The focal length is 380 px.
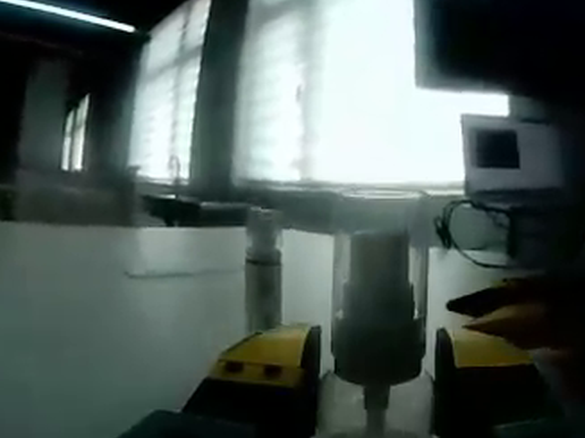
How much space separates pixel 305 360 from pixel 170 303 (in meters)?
0.37

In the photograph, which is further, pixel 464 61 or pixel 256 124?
pixel 256 124

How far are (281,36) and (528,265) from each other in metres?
2.05

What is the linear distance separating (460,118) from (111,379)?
1028 millimetres

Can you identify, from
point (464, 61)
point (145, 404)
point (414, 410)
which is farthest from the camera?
point (464, 61)

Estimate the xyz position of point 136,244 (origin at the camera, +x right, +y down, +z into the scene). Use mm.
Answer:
(-364, 67, 832)

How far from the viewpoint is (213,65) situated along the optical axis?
9.062ft

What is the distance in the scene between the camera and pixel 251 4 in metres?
2.44

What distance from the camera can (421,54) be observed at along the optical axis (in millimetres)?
923

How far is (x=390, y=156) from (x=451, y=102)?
36.5cm

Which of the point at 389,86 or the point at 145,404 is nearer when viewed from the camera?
the point at 145,404

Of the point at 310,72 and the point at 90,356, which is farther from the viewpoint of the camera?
the point at 310,72

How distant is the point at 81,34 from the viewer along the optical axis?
12.600 ft

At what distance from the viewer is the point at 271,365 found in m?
0.10

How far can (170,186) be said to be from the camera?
295.1 cm

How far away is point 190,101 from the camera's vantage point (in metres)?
3.04

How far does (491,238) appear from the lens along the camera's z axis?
107.9 cm

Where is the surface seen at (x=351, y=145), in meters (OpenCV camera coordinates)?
(0.282, -0.352, 1.783)

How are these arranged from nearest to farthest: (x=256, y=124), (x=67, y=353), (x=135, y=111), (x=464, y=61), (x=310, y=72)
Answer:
(x=67, y=353) < (x=464, y=61) < (x=310, y=72) < (x=256, y=124) < (x=135, y=111)

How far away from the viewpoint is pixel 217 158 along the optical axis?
2650 millimetres

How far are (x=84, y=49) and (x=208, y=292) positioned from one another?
516.1 cm

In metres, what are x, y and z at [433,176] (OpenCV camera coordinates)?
(0.571, -0.168, 1.456)

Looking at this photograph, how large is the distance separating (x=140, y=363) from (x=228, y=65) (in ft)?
8.79
